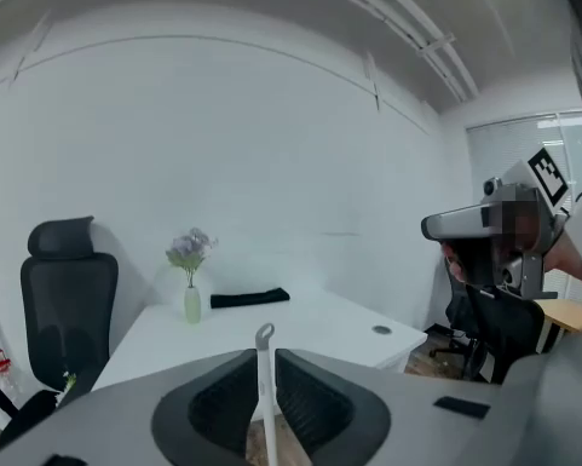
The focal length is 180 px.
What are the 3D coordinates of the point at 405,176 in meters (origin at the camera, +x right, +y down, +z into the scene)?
(0.956, -0.490, 1.423)

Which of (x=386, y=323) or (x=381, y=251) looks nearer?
(x=386, y=323)

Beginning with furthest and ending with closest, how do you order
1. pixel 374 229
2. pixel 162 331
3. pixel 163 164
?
pixel 374 229, pixel 163 164, pixel 162 331

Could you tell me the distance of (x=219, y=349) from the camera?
0.40 m

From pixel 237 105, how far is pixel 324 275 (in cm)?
100.1

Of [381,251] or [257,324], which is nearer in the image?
[257,324]

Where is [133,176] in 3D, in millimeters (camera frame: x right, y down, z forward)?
(-644, -265, 602)

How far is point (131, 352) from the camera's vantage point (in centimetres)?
30.2

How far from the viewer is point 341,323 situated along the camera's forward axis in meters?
0.59

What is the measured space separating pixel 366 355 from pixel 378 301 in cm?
100.1

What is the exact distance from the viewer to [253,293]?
0.83 meters

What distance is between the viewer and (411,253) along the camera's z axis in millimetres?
1477

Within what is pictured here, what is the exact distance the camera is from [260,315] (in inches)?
25.11

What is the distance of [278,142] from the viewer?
89.8 cm

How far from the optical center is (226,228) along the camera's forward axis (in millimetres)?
784

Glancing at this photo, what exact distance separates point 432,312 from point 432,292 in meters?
0.31

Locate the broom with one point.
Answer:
[265,339]

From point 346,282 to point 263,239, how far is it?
610mm
